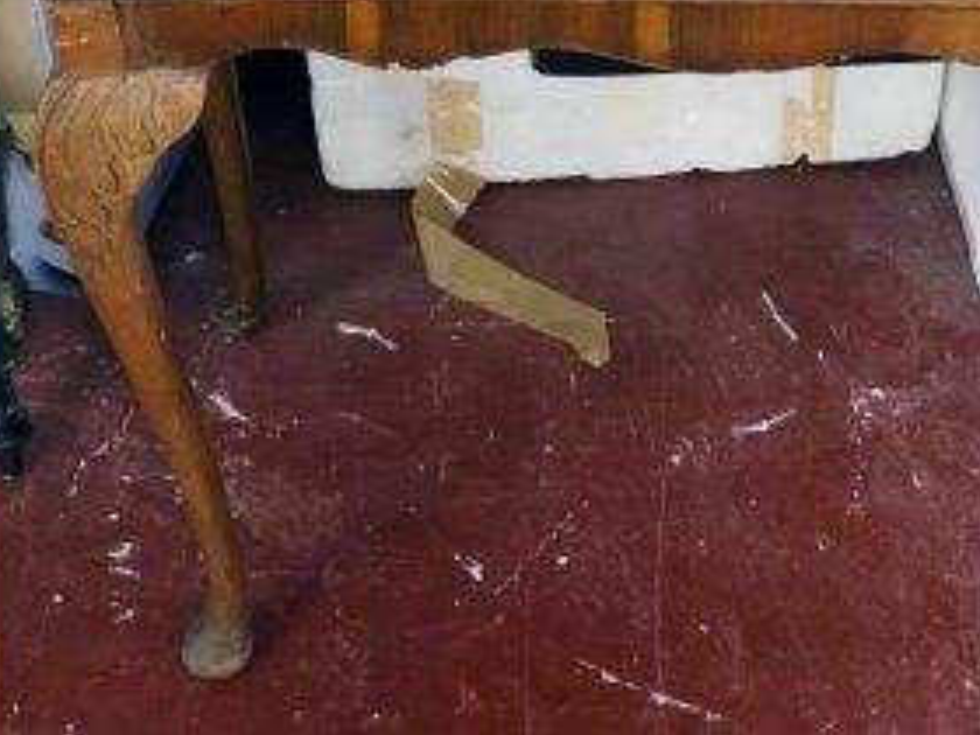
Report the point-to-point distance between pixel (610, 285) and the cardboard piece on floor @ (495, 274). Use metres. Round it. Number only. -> 0.1
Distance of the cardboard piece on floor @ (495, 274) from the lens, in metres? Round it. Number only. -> 2.2
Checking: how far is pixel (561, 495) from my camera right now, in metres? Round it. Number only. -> 2.0
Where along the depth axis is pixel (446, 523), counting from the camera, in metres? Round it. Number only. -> 2.0
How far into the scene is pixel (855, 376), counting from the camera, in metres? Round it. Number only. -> 2.1
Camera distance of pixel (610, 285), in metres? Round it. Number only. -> 2.2
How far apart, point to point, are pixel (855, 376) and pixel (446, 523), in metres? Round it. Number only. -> 0.3
